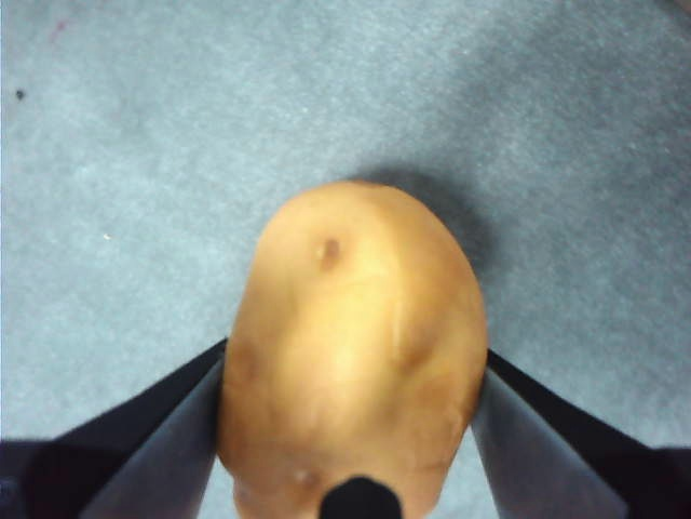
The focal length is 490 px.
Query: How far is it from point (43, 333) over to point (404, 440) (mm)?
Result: It's about 133 millimeters.
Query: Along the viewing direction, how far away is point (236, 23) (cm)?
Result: Point (236, 23) sits about 14.1 centimeters away.
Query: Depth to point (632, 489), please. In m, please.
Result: About 0.067 meters.
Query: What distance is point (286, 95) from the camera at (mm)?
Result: I'd say 142 millimeters.
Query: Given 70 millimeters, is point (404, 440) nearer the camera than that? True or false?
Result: false
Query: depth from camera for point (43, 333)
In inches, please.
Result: That's 6.3 inches.
